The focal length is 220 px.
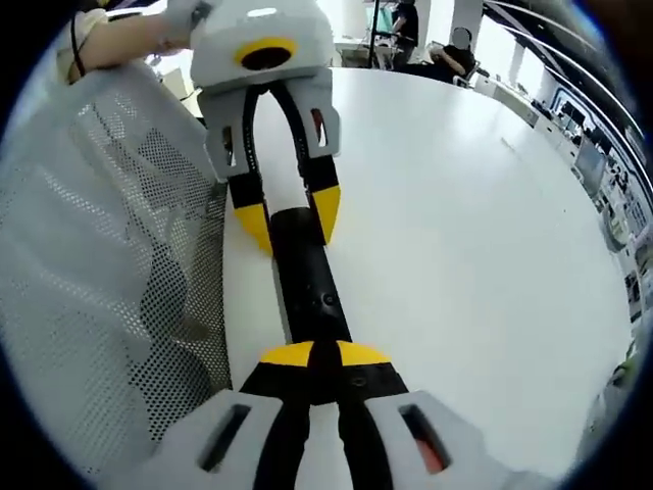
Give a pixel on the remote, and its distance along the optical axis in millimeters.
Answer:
(306, 271), 147 millimeters

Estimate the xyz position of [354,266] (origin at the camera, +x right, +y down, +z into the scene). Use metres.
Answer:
(0.024, 0.018, 0.167)

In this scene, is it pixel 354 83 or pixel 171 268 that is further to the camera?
pixel 354 83

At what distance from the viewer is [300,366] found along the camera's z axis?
76 millimetres

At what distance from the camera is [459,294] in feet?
0.499

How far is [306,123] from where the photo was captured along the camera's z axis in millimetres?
125

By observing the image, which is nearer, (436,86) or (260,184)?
(260,184)

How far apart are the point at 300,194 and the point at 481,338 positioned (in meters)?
0.215

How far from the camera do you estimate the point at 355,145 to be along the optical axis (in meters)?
0.257

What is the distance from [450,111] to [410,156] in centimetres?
30.0

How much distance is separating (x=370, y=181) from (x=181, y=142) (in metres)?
0.221

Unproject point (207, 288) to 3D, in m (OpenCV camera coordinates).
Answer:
(-0.099, 0.037, 0.160)

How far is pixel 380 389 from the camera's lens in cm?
6.1

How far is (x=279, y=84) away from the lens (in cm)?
11.0

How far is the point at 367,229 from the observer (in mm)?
186

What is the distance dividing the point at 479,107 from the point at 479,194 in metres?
0.537

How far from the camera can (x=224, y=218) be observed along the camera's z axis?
0.192 metres

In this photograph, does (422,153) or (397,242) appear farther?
(422,153)
